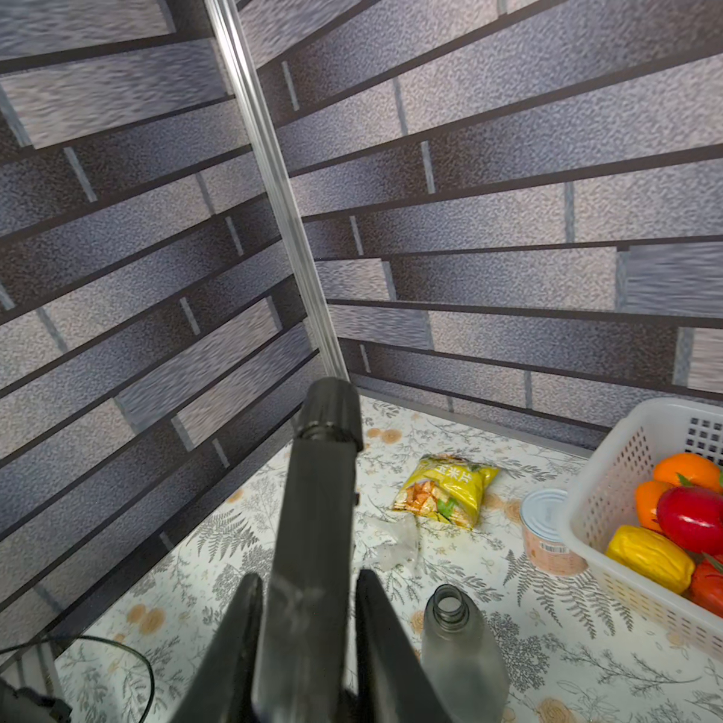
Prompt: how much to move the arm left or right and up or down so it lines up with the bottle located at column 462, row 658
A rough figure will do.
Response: right 5in / down 11in

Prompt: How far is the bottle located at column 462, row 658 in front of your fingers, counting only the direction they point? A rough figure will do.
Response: about 6in

